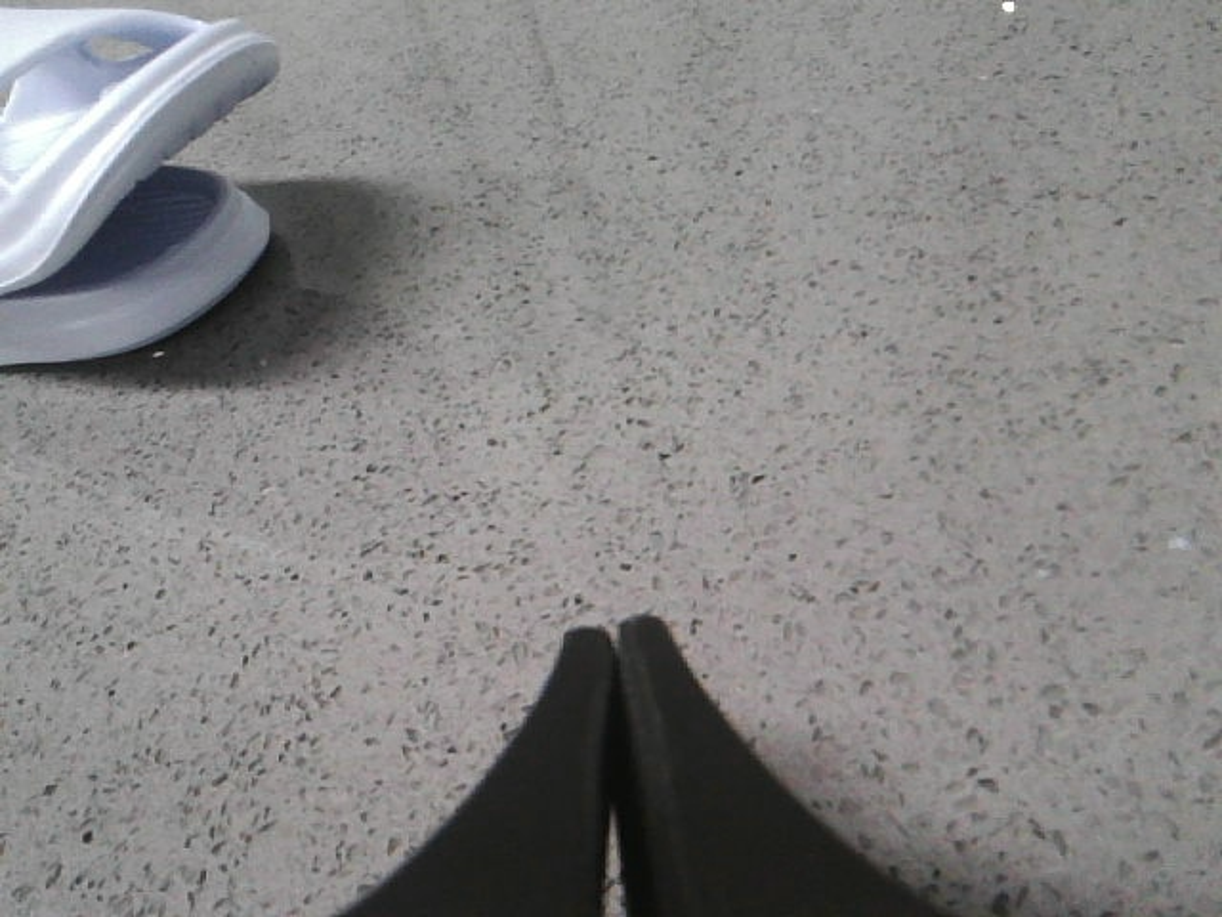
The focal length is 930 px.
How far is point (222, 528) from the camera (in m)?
0.23
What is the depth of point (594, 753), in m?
0.08
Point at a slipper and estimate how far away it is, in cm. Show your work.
Position in the image: (184, 237)
Edge pixels: (31, 362), (242, 191)
Size in the image = √((242 - 31)² + (362 - 191)²) = 272 px
Physical size ≈ 8.1 cm
Depth = focal length × physical size / size in the image = 930 × 8.1 / 272 = 27.7 cm
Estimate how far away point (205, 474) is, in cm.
24.9
